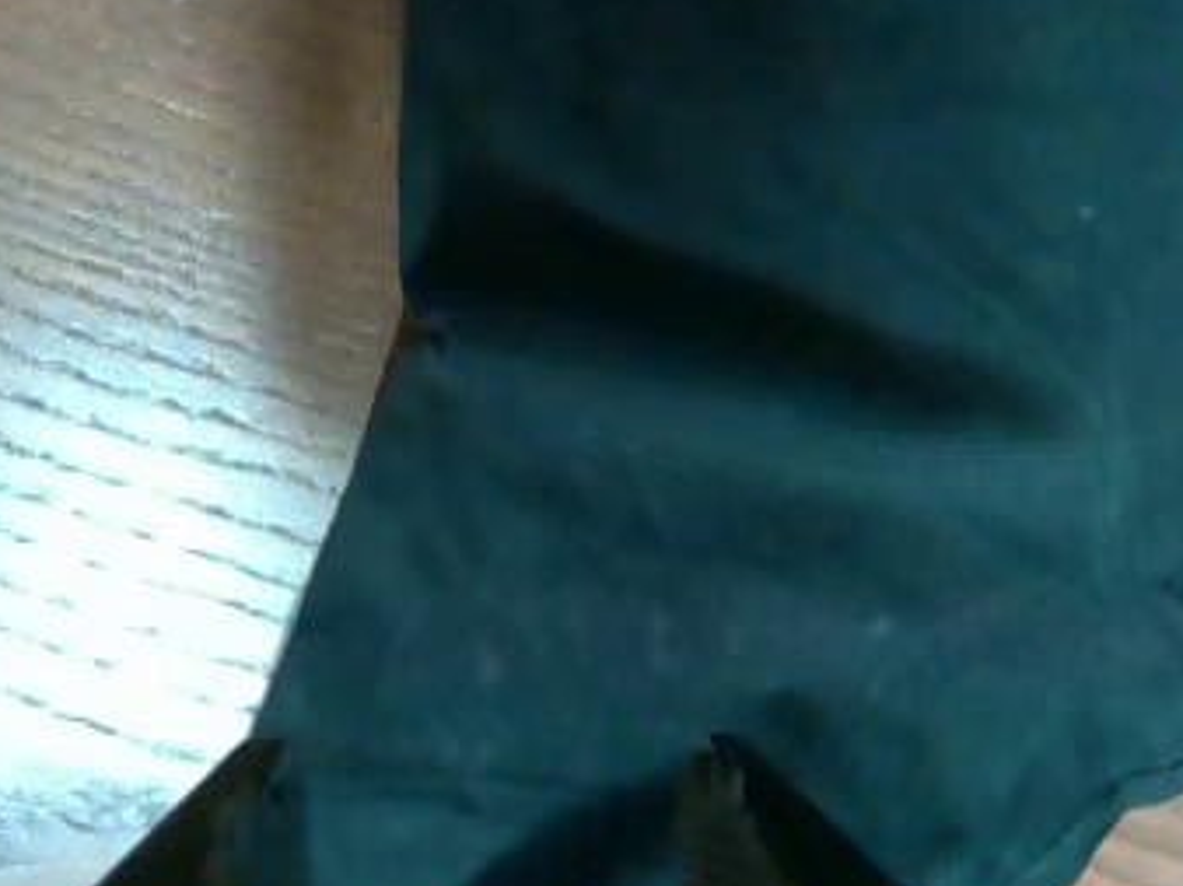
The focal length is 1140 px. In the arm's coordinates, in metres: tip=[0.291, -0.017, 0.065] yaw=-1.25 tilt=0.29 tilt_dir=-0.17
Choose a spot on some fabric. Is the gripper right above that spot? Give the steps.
Fabric: at (988, 439)
Going straight down, the gripper lands at: (416, 515)
Error right in the picture ≈ 0.090 m
Error up in the picture ≈ 0.010 m
Picture right, in the arm's axes = (cos(yaw), sin(yaw)) = (cos(-1.25), sin(-1.25)) = (0.315, -0.949)
Picture up, in the arm's axes = (-sin(yaw), cos(yaw)) = (0.949, 0.315)
Move = error right × picture right + error up × picture up = 0.090 × (0.315, -0.949) + 0.010 × (0.949, 0.315) = (0.038, -0.082) m
New position = tip + move = (0.291, -0.017) + (0.038, -0.082) = (0.329, -0.099) m
Distance to move = √(0.038² + (-0.082)²) = 0.090 m
Lined up (within 0.02 m)? 0.090 ≥ 0.02, so no
